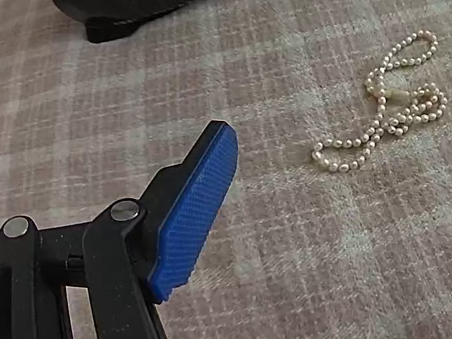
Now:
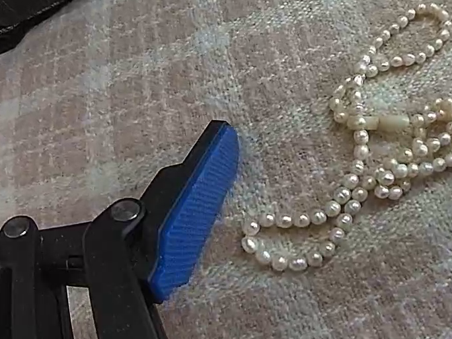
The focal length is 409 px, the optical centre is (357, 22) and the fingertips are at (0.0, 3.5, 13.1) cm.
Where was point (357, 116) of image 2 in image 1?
[380, 89]
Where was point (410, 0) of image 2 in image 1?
[414, 28]
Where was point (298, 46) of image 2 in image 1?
[346, 49]
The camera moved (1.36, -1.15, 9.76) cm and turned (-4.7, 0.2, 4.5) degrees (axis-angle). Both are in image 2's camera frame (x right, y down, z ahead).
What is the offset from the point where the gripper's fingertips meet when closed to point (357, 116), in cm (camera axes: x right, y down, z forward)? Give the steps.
Match in image 1: (380, 89)
Lens distortion: small
Without the rotation = (380, 89) rotated by (4.7, -0.2, -4.5) degrees = (382, 53)
Shift in y = 53 - 116 = -63 px
Pixels from centre = 53 - 22 = 31 px
Depth = (focal length * move down - pixels from centre * move ahead) / shift = (409 * (-1.15) - 31 * 9.76) / (-63) = (-470.35 - 302.56) / (-63) = -772.91 / (-63) = 12.3 cm
Right of the camera = (x - centre x) * depth / focal length = (357 - 357) * 12.3 / 409 = 0.0 cm
Down from the camera = (y - centre y) * depth / focal length = (116 - 22) * 12.3 / 409 = 2.8 cm
From the fingertips = (right, down, depth) - fingertips = (0.0, 2.8, 12.3) - (0.0, 3.5, 13.1) = (0.0, -0.7, -0.8) cm
If I closed now, would that point be between the fingertips? yes
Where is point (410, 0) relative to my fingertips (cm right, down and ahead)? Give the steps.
Match in image 1: (414, 28)
Lens distortion: small
Without the rotation = (414, 28) rotated by (4.7, -0.2, -4.5) degrees = (412, -10)
Shift in y = -10 - 0 = -10 px
Pixels from centre = -10 - 22 = -32 px
Depth = (focal length * move down - pixels from centre * move ahead) / shift = (409 * (-1.15) - (-32) * 9.76) / (-10) = (-470.35 - (-312.32)) / (-10) = -158.03 / (-10) = 15.8 cm
Right of the camera = (x - centre x) * depth / focal length = (410 - 357) * 15.8 / 409 = 2.0 cm
Down from the camera = (y - centre y) * depth / focal length = (0 - 22) * 15.8 / 409 = -0.8 cm
From the fingertips = (right, down, depth) - fingertips = (2.0, -0.8, 15.8) - (0.0, 3.5, 13.1) = (2.0, -4.3, 2.7) cm
If I closed now, would that point be between the fingertips? no
